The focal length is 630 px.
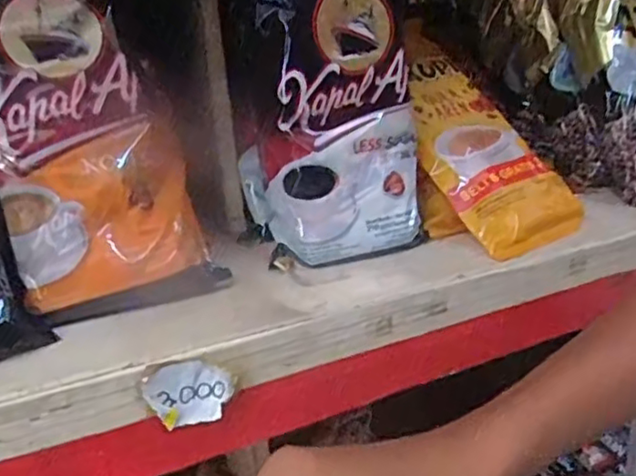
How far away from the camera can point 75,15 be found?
0.376 m

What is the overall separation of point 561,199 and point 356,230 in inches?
7.06

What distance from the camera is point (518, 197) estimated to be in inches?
18.35

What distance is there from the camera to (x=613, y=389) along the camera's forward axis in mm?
289

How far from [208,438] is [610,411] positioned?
7.94 inches

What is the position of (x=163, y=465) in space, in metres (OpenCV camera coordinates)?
(-0.078, 0.116, 0.328)

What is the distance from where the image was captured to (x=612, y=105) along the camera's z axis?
0.539m

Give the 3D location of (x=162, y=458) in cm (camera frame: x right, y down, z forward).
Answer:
(-7.8, 11.2, 32.7)

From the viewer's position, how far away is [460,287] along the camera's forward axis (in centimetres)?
38.8

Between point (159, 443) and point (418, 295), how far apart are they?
0.539 ft

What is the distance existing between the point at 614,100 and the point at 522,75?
10.3 centimetres

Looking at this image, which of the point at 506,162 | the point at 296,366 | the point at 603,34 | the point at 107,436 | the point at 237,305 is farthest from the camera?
the point at 603,34

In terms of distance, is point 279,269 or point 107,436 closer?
point 107,436

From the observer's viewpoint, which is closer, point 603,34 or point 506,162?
point 506,162

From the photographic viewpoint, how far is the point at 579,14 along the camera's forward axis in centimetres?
56.1

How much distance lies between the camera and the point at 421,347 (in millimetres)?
387

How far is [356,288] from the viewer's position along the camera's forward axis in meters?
0.402

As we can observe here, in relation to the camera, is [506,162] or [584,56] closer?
[506,162]

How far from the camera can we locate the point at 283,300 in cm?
39.0

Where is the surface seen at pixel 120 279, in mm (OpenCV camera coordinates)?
(-111, 24, 371)

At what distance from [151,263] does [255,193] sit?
120 mm

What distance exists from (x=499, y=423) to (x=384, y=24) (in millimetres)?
256

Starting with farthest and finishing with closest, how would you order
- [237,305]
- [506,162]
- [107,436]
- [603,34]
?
1. [603,34]
2. [506,162]
3. [237,305]
4. [107,436]
